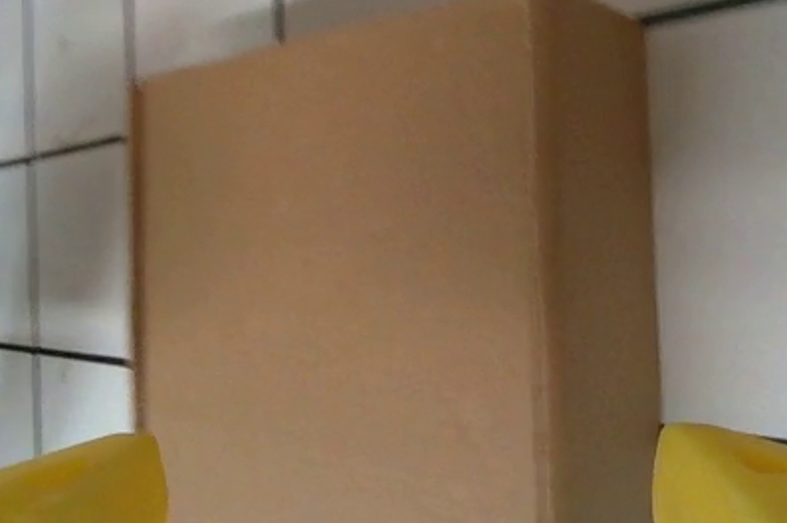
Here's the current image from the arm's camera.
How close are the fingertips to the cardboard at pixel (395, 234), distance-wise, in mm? 87 millimetres.
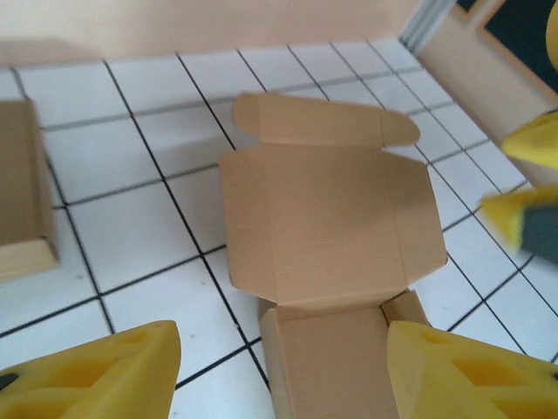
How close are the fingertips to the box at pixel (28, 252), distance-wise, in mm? 268 millimetres.
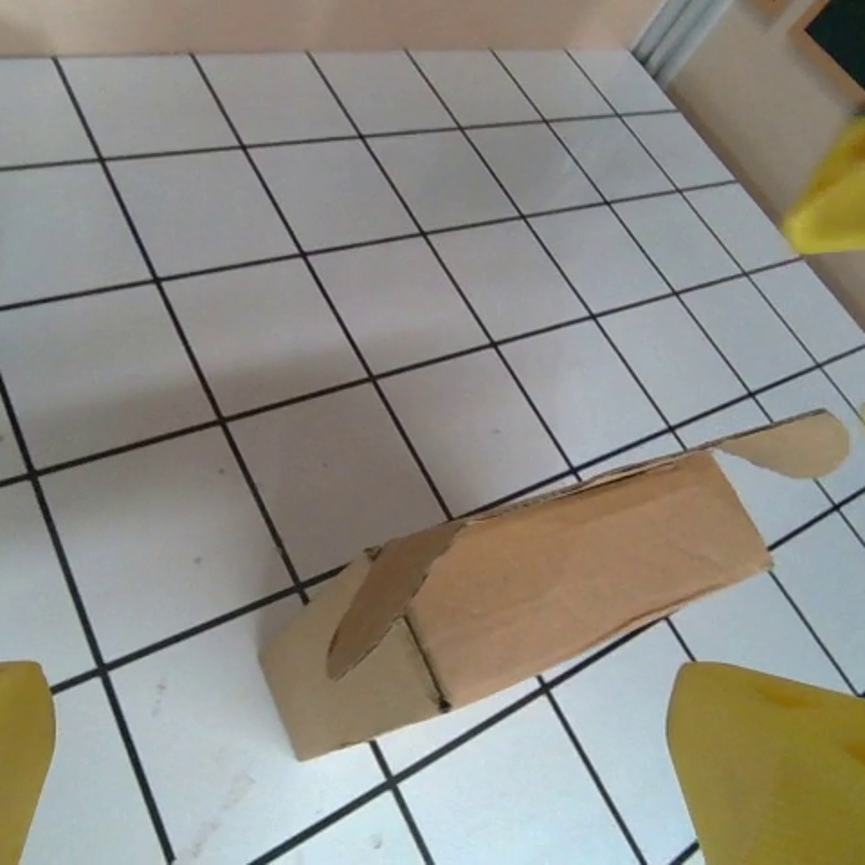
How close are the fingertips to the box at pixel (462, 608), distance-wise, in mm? 121 millimetres.
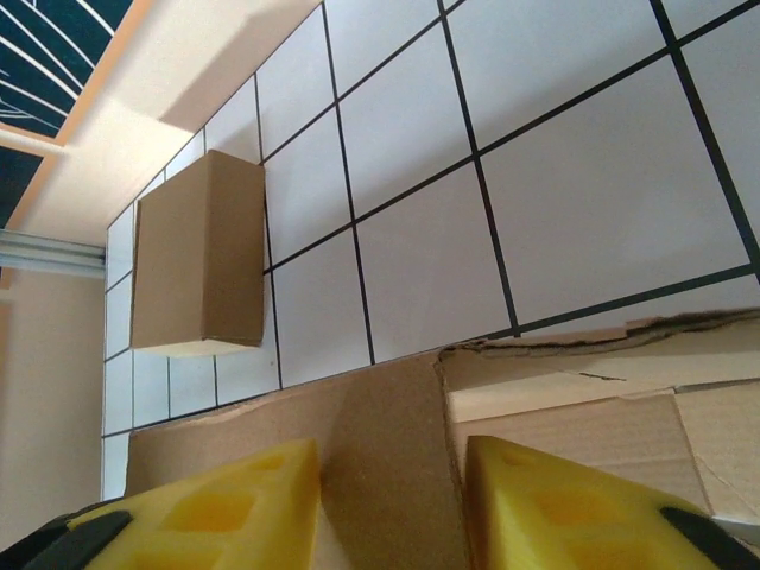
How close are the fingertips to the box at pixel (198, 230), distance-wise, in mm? 326 millimetres.
